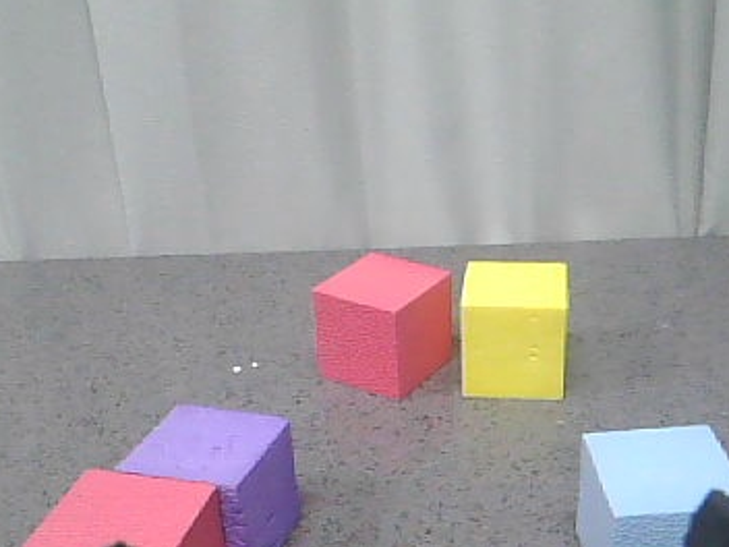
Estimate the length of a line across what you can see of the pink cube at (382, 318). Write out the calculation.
Real size ≈ 9.1 cm
Edge pixels: (380, 253), (385, 394)
Apparent size = √((385 − 380)² + (394 − 253)²) = 141 px
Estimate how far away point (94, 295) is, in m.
0.739
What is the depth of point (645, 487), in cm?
42.8
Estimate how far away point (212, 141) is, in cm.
75.4
